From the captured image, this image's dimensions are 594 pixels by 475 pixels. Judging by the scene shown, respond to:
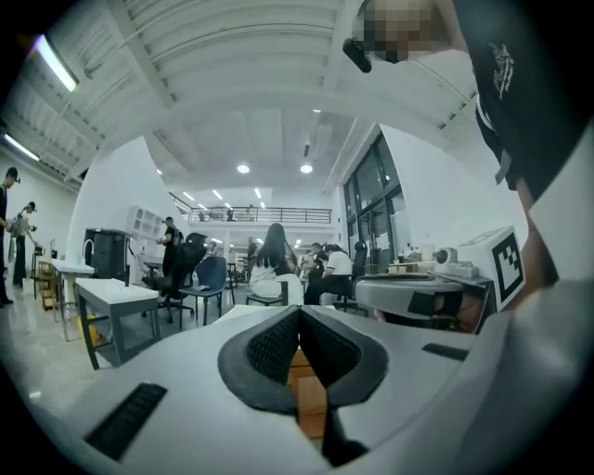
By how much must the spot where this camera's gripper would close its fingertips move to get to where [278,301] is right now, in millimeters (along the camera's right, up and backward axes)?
(-180, -577, -1132)

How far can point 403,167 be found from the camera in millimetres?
2409

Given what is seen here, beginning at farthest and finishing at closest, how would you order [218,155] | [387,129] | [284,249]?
[218,155] > [387,129] > [284,249]

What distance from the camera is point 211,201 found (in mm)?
6536

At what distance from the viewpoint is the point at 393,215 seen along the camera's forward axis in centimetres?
327.3

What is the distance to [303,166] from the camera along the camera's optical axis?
223.39 inches

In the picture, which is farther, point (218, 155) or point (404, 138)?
point (218, 155)

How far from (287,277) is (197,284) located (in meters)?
1.16

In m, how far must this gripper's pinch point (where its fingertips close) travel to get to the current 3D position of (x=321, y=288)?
1.96

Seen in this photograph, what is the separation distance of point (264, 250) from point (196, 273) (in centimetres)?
97.8

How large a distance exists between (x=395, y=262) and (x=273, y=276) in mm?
2018

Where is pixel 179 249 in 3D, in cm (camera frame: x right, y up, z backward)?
(-130.8, -15.5, -129.3)

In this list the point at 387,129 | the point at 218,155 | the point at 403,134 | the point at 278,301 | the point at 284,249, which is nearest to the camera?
the point at 278,301

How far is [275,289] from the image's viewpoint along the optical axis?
1.30 m

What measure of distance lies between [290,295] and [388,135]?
407.2 centimetres

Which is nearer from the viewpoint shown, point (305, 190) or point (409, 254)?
point (409, 254)

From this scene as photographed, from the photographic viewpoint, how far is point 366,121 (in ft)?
10.85

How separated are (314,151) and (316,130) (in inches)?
37.96

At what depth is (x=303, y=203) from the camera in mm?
6844

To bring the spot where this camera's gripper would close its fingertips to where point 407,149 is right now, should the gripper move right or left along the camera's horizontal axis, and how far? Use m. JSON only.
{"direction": "right", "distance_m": 2.288}

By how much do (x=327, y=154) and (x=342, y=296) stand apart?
5.24 metres

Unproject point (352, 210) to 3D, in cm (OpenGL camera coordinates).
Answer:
(227.2, 103.9, -553.1)

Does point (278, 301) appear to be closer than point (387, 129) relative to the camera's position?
Yes

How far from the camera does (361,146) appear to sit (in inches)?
155.41

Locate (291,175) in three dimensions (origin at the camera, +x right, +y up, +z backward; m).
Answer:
(-0.249, 2.805, -6.315)

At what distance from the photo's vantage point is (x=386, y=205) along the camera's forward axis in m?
3.40

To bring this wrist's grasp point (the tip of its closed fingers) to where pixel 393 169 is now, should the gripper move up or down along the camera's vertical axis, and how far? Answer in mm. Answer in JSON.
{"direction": "up", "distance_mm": 1840}
